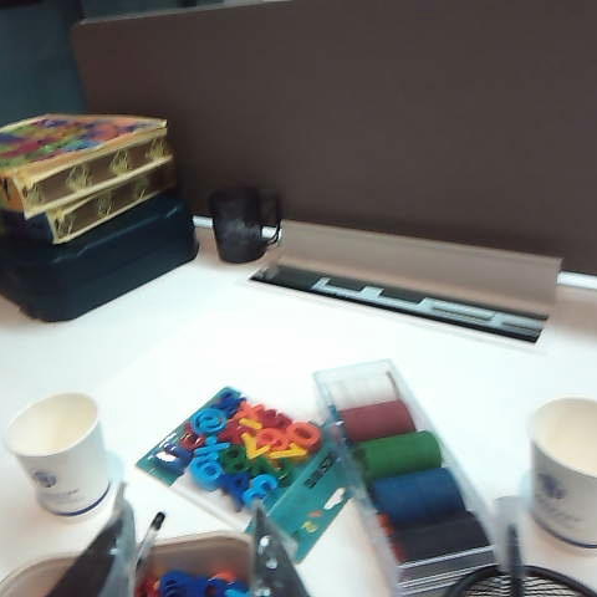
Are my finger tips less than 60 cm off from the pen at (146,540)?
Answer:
yes
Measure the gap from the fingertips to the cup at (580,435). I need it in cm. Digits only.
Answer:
39
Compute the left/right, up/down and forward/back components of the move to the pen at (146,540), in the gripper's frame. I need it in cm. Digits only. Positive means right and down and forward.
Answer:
(-6, 25, 17)
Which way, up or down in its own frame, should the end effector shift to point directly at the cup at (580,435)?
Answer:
down
